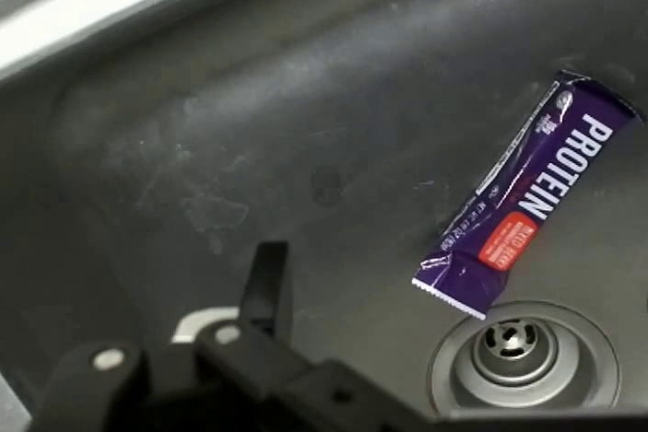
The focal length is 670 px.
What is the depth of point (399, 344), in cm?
40.6
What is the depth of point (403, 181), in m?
0.366
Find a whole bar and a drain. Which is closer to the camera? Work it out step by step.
Whole bar: at (533, 185), depth ≈ 34.2 cm
Drain: at (513, 356), depth ≈ 42.3 cm
Depths: 34.2 < 42.3
Closer to the camera: whole bar
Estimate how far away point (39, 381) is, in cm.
28.0
